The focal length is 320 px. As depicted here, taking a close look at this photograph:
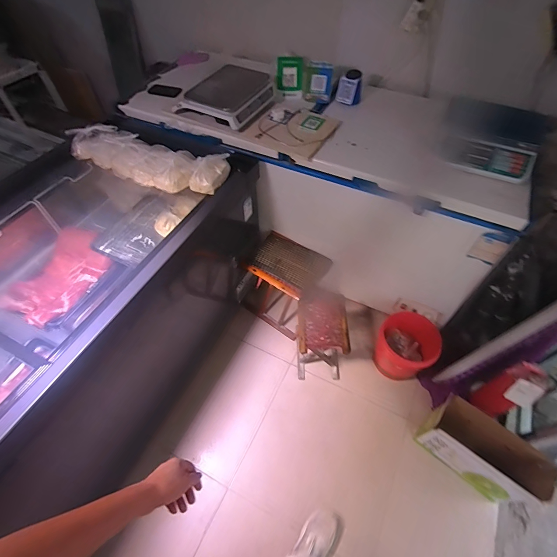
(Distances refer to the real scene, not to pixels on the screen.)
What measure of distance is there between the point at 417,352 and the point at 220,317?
3.436 feet

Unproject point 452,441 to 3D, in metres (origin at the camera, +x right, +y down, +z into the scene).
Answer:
(0.737, 0.691, 1.359)

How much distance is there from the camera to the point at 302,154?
1.326 metres

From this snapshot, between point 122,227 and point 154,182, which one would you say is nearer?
point 154,182

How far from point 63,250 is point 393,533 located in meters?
1.822

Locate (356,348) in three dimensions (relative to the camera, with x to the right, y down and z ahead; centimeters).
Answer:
(44.4, 39.3, 182.7)

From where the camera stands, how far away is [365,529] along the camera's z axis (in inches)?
52.36

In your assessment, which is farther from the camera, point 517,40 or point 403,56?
point 403,56

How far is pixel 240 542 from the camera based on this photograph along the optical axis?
132.2 cm

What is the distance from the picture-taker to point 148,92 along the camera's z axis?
5.409 ft

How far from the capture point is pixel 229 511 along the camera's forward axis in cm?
136.4

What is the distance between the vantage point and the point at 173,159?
4.141 feet

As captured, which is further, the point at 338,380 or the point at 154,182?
the point at 338,380

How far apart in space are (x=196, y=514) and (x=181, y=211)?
50.33 inches

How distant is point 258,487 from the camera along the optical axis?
4.675ft

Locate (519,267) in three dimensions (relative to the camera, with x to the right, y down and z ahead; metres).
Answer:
(0.862, -0.039, 1.152)

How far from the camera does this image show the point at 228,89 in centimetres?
140.6

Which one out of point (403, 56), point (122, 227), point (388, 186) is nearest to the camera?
point (388, 186)

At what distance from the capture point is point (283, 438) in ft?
5.046

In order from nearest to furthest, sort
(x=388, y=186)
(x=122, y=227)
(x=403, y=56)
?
(x=388, y=186)
(x=122, y=227)
(x=403, y=56)

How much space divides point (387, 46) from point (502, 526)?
224.6 centimetres

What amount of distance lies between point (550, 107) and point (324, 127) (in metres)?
0.953

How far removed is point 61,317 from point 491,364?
183.7cm
